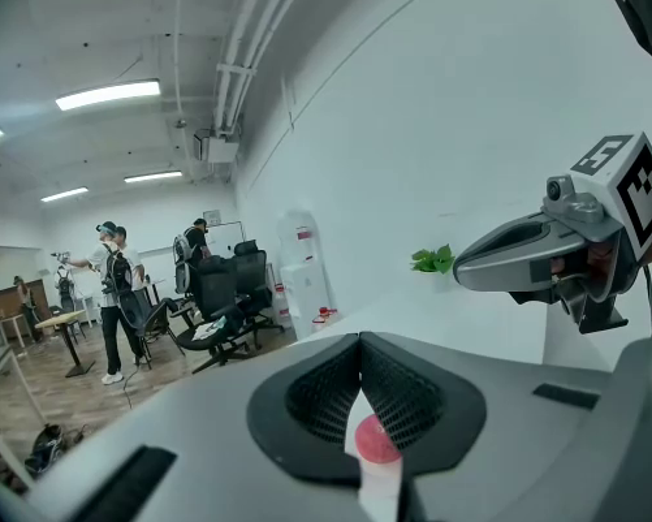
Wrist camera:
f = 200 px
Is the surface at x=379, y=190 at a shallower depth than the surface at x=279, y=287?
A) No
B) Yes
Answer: B
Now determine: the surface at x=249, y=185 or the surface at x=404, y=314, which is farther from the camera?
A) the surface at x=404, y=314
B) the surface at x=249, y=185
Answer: B
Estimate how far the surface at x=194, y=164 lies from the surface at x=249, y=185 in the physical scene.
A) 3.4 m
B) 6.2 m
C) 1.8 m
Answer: C
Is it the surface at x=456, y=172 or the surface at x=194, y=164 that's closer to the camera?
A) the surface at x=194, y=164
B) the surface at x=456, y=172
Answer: B
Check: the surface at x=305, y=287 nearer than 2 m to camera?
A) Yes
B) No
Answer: A
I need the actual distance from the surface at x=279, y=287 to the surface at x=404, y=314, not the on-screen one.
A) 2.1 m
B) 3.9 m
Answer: A
